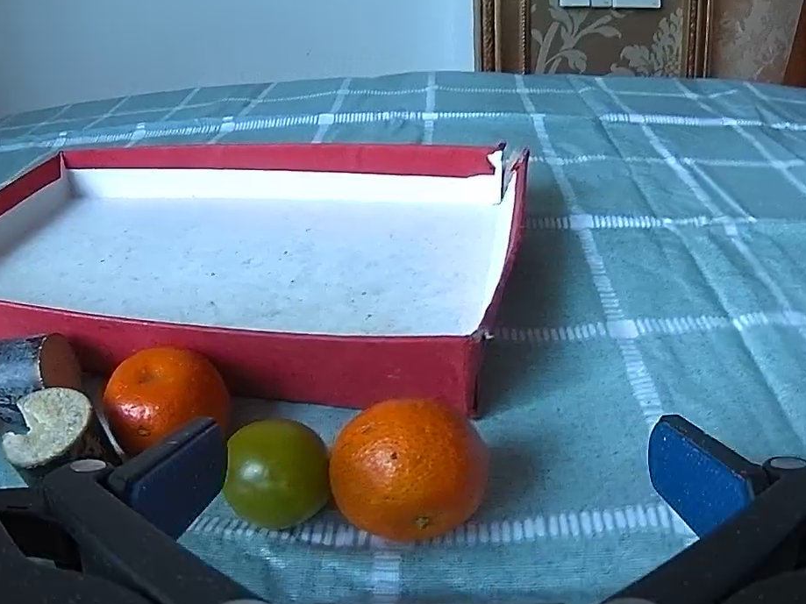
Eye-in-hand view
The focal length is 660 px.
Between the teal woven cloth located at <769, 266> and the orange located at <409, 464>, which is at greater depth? the teal woven cloth
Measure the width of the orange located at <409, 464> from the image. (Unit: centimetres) about 4.3 cm
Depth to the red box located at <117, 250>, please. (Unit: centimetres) about 34.4 cm
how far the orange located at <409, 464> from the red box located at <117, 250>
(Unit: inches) about 10.2 in
